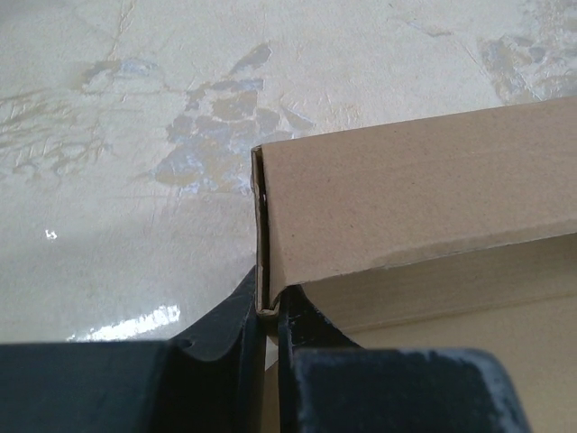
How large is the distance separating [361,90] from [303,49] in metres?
0.05

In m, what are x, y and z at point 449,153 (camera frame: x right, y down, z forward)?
(0.044, -0.019, 0.100)

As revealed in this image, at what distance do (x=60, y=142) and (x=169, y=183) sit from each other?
0.07 meters

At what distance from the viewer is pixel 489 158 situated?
0.10 meters

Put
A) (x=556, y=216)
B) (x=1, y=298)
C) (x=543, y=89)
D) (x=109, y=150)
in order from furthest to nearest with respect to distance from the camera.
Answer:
(x=543, y=89), (x=109, y=150), (x=1, y=298), (x=556, y=216)

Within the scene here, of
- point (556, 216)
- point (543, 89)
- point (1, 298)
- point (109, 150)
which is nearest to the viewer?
point (556, 216)

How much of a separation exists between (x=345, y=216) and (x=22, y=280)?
0.18 m

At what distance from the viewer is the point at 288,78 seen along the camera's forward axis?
225mm

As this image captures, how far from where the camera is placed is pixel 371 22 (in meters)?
0.25

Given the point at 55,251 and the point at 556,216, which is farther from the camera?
the point at 55,251

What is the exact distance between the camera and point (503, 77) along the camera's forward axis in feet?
0.78

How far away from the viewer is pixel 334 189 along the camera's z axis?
9.5 centimetres

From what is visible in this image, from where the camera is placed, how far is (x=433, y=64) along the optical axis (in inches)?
9.33

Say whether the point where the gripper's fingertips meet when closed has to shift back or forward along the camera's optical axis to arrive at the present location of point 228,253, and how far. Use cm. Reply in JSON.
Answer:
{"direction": "forward", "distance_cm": 3.9}

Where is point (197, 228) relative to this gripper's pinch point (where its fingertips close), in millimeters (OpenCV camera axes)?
(-44, -19, 42)

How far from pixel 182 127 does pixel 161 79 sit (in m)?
0.04

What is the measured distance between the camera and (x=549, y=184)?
0.305 ft

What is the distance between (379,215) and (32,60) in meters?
0.24

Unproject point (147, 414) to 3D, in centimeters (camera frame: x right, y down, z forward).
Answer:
(-1.6, 2.1, 3.8)

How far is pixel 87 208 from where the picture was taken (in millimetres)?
190

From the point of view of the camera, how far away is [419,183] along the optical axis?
0.310ft

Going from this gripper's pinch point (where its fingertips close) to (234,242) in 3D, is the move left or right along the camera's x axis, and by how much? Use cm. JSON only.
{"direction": "left", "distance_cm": 2.4}

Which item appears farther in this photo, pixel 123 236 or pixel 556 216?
pixel 123 236

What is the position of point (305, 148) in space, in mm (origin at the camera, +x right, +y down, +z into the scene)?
(3, -21, 105)

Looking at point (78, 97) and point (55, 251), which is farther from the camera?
point (78, 97)

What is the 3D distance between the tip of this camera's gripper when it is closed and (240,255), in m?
0.04

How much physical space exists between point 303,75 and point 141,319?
0.568ft
